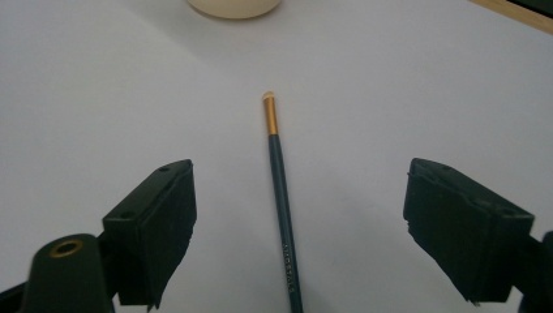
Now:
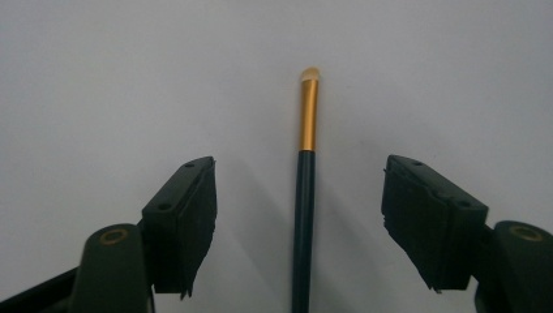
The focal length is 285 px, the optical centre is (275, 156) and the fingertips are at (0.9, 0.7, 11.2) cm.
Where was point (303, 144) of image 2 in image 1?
[270, 130]
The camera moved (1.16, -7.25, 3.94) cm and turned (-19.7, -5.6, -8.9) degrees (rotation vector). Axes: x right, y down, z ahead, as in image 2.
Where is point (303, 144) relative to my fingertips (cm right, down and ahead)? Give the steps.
Same point in image 1: (270, 130)
Lens distortion: small
With the camera's turn undone = (270, 130) rotated by (19.7, 5.6, 8.9) degrees = (312, 25)
Disparity in y = 25 - 144 = -119 px
Pixels from centre = 25 - 156 = -131 px
Depth = (focal length × move down - pixels from centre × move ahead) / disparity = (285 × (-7.25) - (-131) × 3.94) / (-119) = (-2066.25 - (-516.14)) / (-119) = -1550.11 / (-119) = 13.0 cm
Right of the camera = (x - centre x) × depth / focal length = (303 - 275) × 13.0 / 285 = 1.3 cm
Down from the camera = (y - centre y) × depth / focal length = (144 - 156) × 13.0 / 285 = -0.5 cm
From the fingertips = (right, down, depth) - fingertips = (1.3, -0.5, 13.0) - (0.9, 0.7, 11.2) = (0.4, -1.2, 1.8) cm
Is that point where the fingertips would close? no
